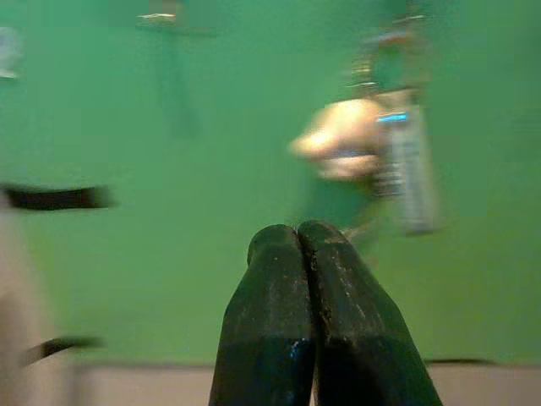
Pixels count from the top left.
Measured from the camera, pixel (276, 35) is 5.6 in away.
Pixel (270, 52) sits 5.7 in from the camera.
Checking pixel (378, 98) against pixel (235, 338), the farther from the camera turns out to be pixel (378, 98).
